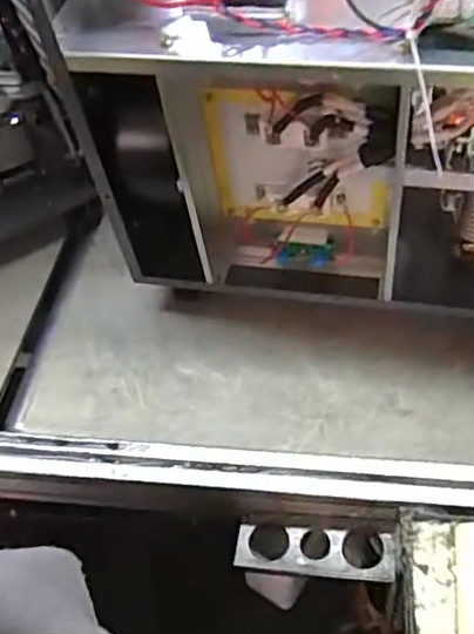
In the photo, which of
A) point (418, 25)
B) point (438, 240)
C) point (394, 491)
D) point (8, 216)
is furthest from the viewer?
point (8, 216)

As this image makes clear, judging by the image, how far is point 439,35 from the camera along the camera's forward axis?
464 millimetres

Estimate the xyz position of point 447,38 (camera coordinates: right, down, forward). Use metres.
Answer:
(0.153, -0.202, 0.464)

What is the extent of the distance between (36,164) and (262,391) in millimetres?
435

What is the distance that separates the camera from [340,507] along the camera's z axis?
63.7cm

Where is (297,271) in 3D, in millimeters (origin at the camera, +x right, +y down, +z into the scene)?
(67, -50, 717)

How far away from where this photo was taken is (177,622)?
4.203 feet

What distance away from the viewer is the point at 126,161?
66.2 centimetres

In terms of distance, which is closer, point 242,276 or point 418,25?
point 418,25

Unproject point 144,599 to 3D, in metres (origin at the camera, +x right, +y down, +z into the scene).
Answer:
(-0.174, 0.542, 1.311)

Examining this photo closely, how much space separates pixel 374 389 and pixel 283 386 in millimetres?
93

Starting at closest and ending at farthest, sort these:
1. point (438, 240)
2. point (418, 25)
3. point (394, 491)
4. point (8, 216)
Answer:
point (418, 25) < point (394, 491) < point (438, 240) < point (8, 216)

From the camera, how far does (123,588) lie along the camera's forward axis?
1324 millimetres

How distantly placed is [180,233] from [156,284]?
0.07 meters

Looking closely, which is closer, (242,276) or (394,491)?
(394,491)

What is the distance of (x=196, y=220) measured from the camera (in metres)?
0.71

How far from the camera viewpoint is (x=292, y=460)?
2.092ft

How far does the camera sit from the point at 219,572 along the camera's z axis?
1.29 meters

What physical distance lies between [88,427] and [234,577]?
0.72 m

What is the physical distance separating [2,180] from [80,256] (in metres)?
0.15

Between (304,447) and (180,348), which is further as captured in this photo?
(180,348)

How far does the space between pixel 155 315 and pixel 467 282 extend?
0.35 m

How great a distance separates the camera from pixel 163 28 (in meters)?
0.52
